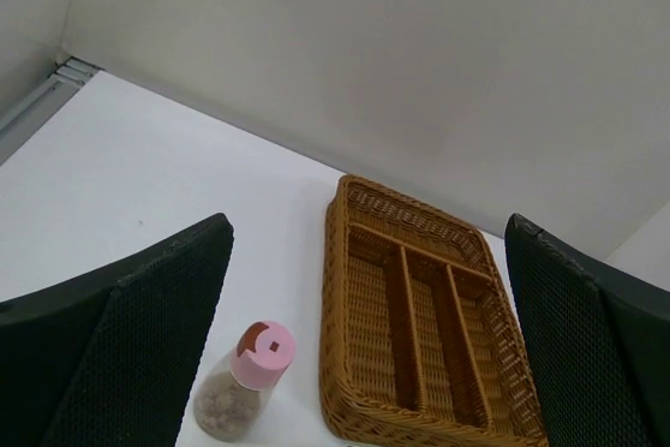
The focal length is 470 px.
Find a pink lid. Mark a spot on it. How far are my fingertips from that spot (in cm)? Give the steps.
Where the fingertips would meet: pixel (364, 219), depth ≈ 14.9 cm
Pink lid: pixel (262, 355), depth ≈ 38.4 cm
Ahead = object depth − fingertip depth = 38.4 − 14.9 = 23.5 cm
Right of the fingertips ≈ -9.4 cm
Down from the fingertips ≈ 13.7 cm
Straight-line distance = √(ahead² + right² + down²) = √(23.5² + (-9.4)² + 13.7²) = 28.8 cm
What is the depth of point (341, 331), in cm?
50.5
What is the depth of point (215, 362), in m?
0.470
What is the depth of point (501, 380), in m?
0.649
